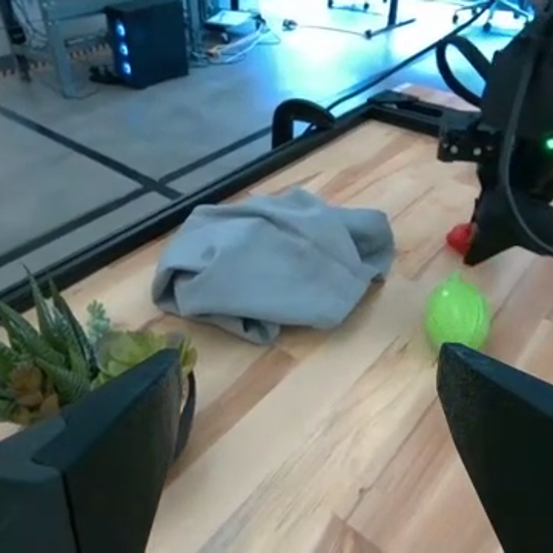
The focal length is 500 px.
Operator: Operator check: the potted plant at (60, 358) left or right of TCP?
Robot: Left
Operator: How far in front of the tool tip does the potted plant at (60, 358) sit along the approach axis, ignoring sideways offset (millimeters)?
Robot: 155 millimeters
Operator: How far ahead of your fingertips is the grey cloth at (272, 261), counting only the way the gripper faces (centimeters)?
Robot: 30.9 centimeters
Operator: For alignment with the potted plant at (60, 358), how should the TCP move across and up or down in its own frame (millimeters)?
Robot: Left: 126 millimeters, down: 83 millimeters
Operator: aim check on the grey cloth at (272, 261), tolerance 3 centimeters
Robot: No
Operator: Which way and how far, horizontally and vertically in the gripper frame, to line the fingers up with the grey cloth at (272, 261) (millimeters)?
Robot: Left: 2 millimeters, down: 74 millimeters
